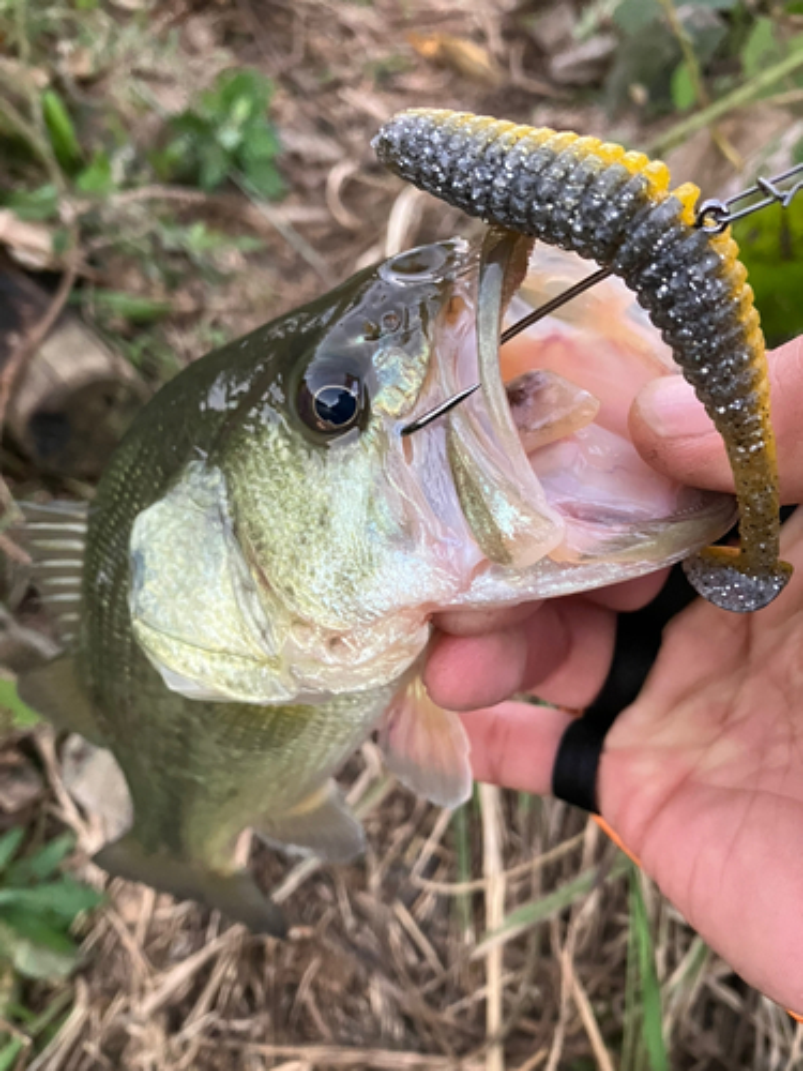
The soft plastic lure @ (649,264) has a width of 1.6 cm.
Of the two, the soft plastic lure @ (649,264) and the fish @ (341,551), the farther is the fish.
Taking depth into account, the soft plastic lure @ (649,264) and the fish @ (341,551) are 10.4 cm apart.
